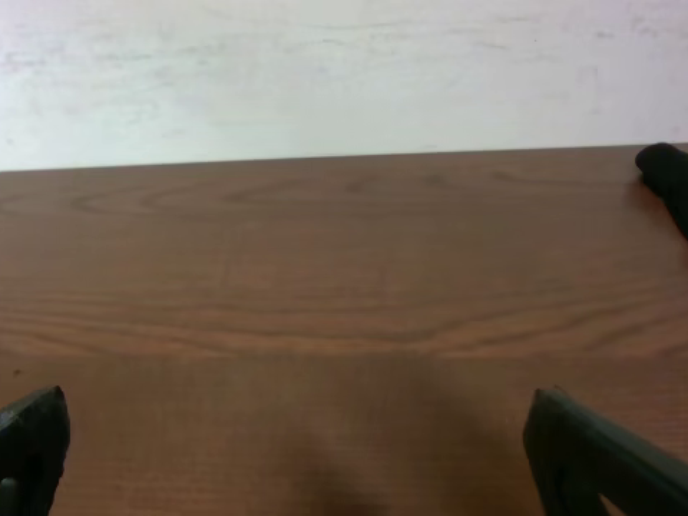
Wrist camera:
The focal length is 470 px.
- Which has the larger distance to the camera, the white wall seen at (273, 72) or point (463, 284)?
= white wall seen at (273, 72)
